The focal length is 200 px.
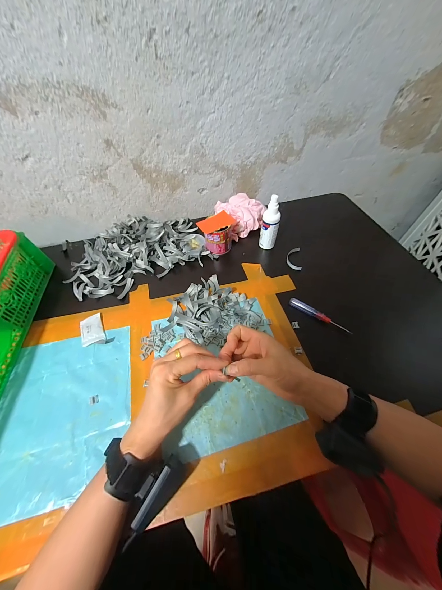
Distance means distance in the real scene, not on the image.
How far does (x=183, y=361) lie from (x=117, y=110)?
0.48 meters

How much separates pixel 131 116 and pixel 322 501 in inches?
46.02

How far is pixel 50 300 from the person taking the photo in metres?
0.45

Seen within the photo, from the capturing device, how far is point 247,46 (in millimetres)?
364

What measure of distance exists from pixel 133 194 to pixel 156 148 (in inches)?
4.87

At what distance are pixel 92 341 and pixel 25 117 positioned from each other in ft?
1.38

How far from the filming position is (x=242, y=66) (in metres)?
0.38

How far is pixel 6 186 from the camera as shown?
441mm

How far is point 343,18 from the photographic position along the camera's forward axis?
0.36m

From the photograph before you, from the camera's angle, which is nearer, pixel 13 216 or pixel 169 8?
pixel 169 8

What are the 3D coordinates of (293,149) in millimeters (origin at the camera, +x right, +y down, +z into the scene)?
(184, -370, 519)

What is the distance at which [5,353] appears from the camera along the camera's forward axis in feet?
1.22

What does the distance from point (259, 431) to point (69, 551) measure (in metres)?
0.24

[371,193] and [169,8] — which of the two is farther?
[371,193]

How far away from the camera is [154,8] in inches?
12.26

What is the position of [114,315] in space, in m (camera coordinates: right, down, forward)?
(-0.221, 0.043, 0.425)

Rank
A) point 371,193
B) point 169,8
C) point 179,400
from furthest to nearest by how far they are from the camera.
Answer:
point 371,193
point 169,8
point 179,400

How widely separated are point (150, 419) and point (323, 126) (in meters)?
0.69

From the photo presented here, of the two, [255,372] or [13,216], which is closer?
[255,372]

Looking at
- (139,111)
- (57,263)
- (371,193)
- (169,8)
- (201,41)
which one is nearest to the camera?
(169,8)

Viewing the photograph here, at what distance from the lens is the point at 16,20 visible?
29.2cm

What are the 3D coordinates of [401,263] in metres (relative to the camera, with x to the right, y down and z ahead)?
(0.461, -0.081, 0.522)

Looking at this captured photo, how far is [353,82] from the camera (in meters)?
0.44
